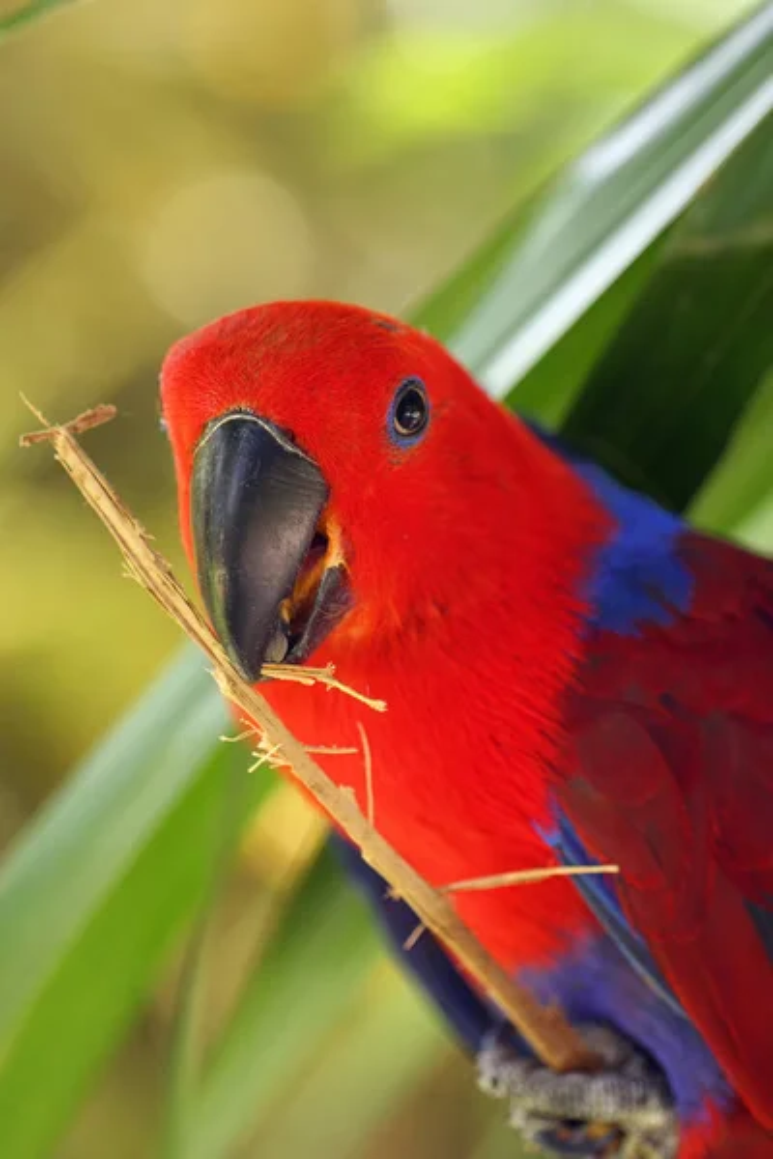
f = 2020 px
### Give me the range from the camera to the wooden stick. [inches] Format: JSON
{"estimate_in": 11.9}

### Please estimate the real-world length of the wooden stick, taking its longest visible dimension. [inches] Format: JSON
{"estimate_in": 5.1}

